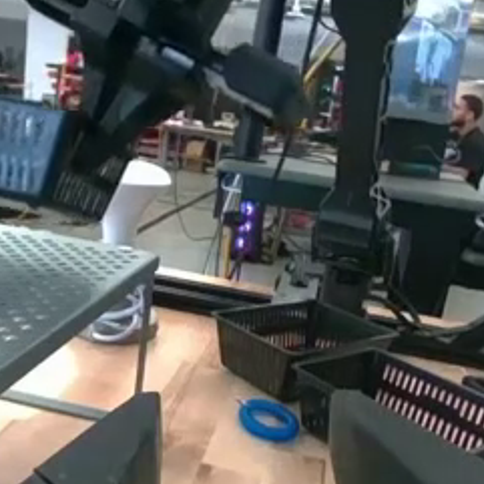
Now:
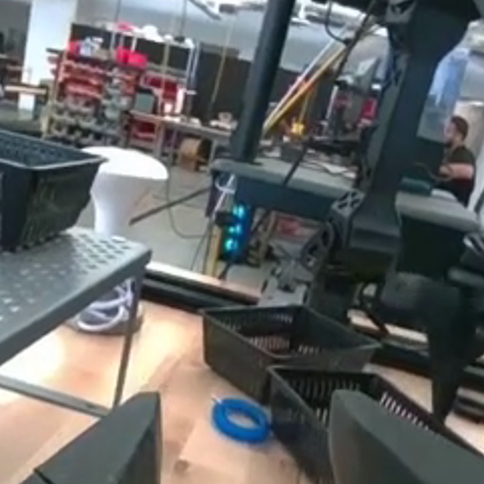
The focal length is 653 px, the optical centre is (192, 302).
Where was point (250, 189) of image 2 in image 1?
[256, 187]
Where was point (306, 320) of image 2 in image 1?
[320, 314]
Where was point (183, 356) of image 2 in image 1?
[200, 359]
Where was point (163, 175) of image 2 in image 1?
[166, 181]
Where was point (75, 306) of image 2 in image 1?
[86, 318]
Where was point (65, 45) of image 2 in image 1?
[63, 58]
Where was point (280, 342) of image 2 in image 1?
[295, 338]
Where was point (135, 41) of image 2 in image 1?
hidden
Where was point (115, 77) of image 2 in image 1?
hidden
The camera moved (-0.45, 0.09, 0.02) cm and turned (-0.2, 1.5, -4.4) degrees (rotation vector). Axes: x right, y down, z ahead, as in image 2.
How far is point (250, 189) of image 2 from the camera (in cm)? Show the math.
In image 1: (256, 187)
Lens distortion: small
Without the rotation = (256, 187) rotated by (0.2, -1.5, 4.4) degrees = (248, 190)
Disparity in x = 248 - 250 = -2 px, too small to triangulate
Depth by eye ~ 117.0 cm
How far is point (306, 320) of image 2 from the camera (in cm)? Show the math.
In image 1: (320, 314)
Lens distortion: small
Without the rotation = (320, 314) rotated by (0.2, -1.5, 4.4) degrees = (301, 321)
Disparity in x = 301 - 306 = -5 px, too small to triangulate
Depth by eye ~ 74.0 cm
